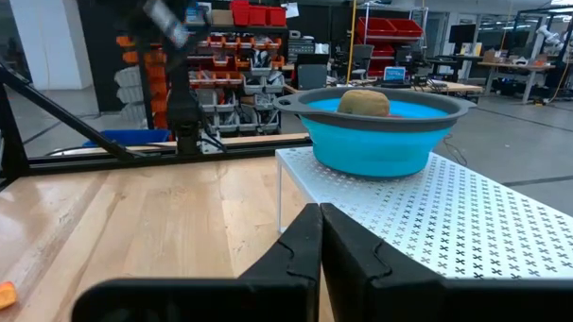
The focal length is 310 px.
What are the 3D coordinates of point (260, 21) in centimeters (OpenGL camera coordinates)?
(-19.2, 102.5, -223.4)

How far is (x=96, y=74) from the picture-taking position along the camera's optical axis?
12.190 ft

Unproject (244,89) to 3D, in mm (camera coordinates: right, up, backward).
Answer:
(-319, 543, -2312)

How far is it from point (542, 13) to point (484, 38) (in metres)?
1.030

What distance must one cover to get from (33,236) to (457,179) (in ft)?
1.988

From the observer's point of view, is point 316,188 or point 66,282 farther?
point 66,282

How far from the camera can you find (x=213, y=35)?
2.231 metres

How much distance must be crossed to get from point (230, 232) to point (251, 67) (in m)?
1.963

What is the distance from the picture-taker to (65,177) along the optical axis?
66.0 cm

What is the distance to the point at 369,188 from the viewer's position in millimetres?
330

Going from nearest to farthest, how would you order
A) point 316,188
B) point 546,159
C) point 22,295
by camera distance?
point 316,188 → point 22,295 → point 546,159

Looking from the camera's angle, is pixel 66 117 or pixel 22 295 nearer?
pixel 22 295

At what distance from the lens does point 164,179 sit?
662 mm

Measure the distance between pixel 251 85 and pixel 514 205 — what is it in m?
2.157

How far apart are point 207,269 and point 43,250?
0.807 ft

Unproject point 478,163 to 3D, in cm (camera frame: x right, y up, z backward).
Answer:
(203.2, -3.0, -319.0)

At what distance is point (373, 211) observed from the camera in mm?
286

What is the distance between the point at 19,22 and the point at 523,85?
28.055ft

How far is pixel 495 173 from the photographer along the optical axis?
9.722 feet

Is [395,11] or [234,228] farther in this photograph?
[395,11]

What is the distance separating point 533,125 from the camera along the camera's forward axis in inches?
184.76

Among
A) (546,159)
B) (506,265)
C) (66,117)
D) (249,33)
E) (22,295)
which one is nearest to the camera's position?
(506,265)

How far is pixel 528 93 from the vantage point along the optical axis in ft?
18.622
